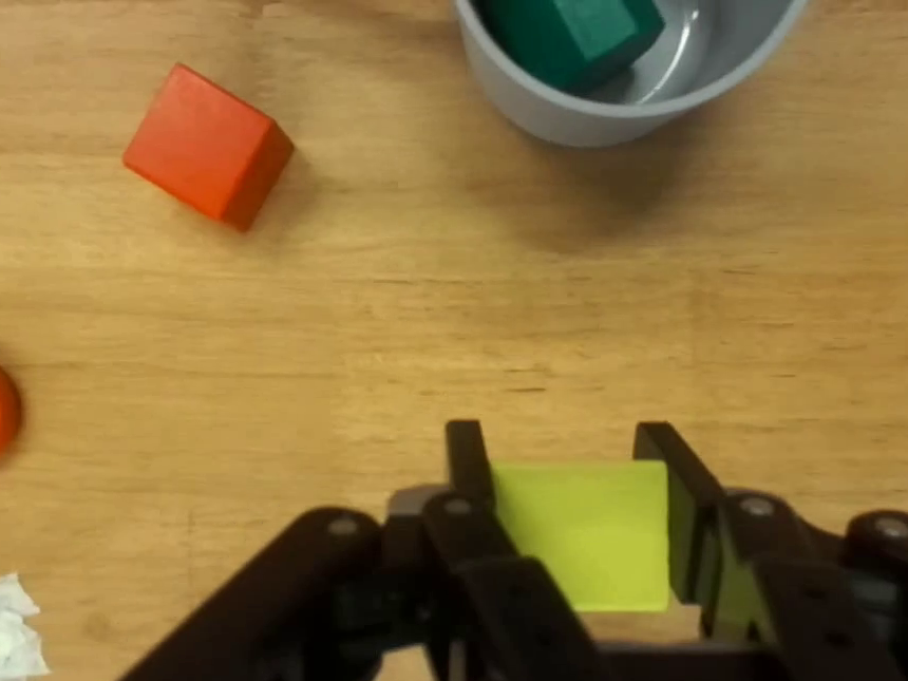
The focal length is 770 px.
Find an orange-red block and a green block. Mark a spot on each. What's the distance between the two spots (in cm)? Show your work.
Orange-red block: at (205, 147), depth ~ 21.4 cm
Green block: at (584, 36), depth ~ 19.6 cm
Difference across the image ~ 10.3 cm
Depth difference = 21.4 - 19.6 = 1.8 cm
Distance = sqrt(difference across the image**2 + depth difference**2) = sqrt(10.3**2 + 1.8**2) = 10.5 cm
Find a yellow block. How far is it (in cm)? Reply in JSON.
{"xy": [584, 538], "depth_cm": 14.6}
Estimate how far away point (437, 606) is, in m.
0.110
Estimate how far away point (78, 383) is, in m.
0.250
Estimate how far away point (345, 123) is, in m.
0.241
